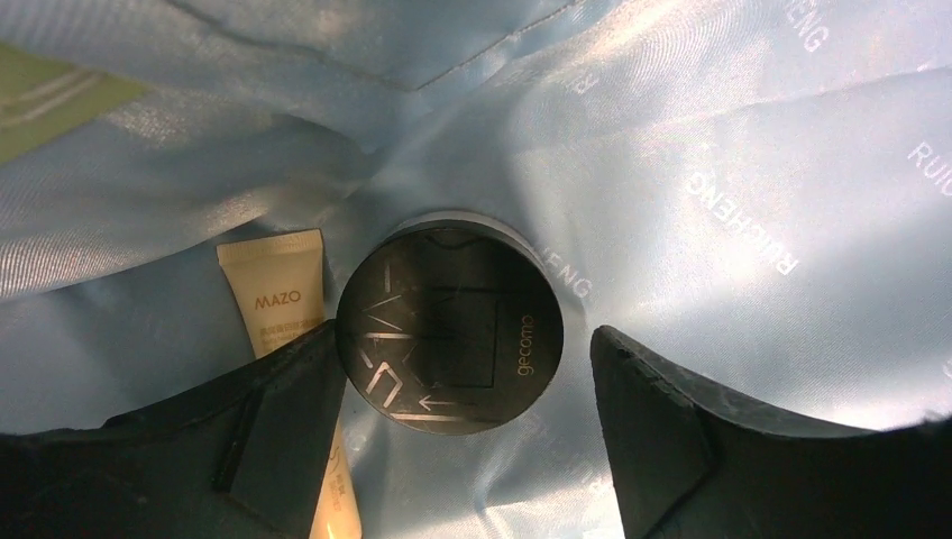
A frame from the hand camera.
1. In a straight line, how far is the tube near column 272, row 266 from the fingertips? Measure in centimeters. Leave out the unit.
6.1
